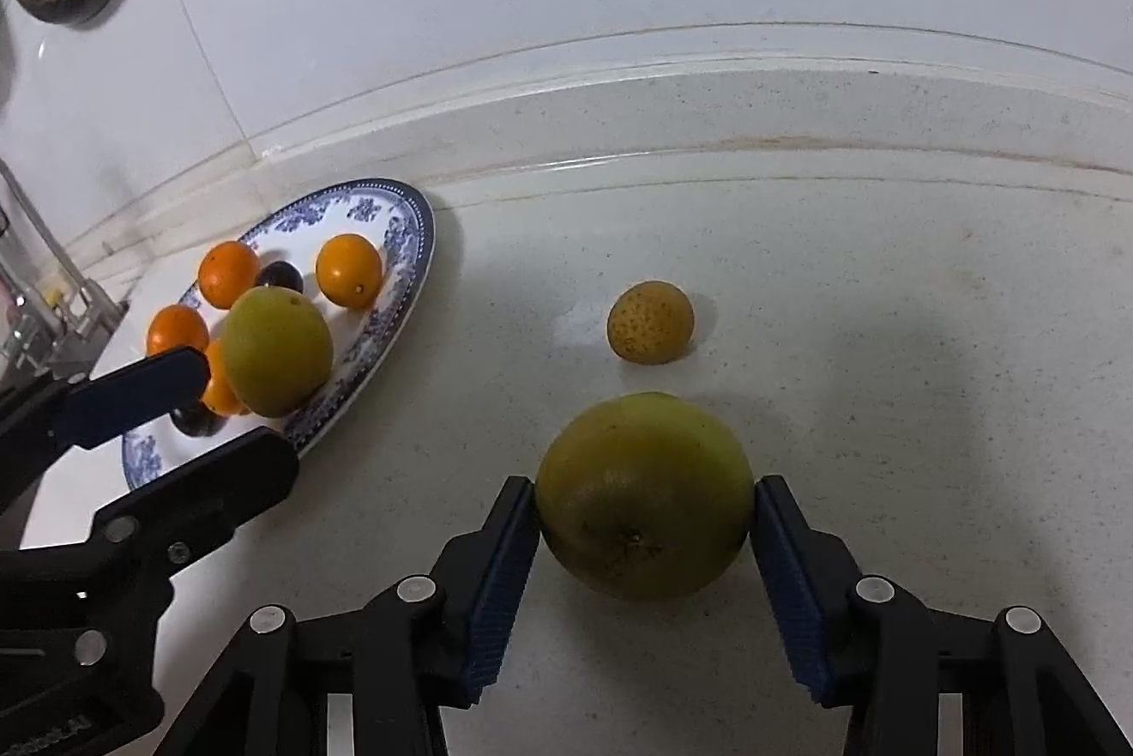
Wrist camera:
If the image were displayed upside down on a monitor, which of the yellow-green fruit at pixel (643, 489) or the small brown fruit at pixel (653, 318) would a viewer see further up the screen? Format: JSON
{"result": "the yellow-green fruit"}
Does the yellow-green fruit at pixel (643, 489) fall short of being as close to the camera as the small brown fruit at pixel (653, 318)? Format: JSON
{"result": "no"}
